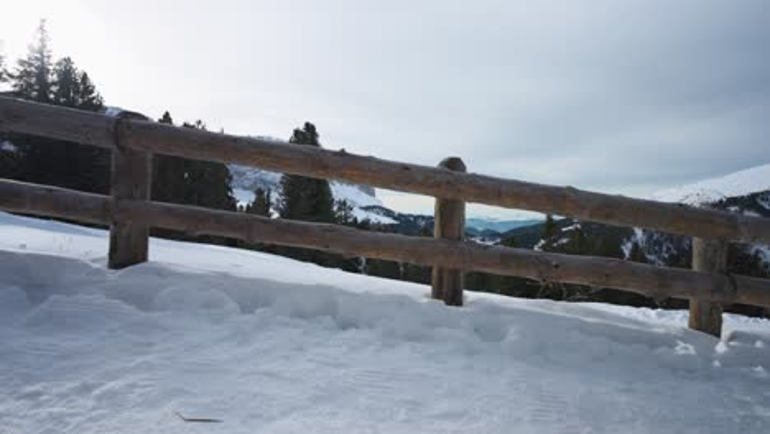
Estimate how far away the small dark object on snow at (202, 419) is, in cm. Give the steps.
Edge pixels: (175, 414), (222, 422)
True size ≈ 19.8 cm
Size in pixels = √((222 - 175)² + (422 - 414)²) = 48 px
Focal length ≈ 420 px
Distance = focal length · true size / size in pixels = 420 · 19.8 / 48 = 173.2 cm
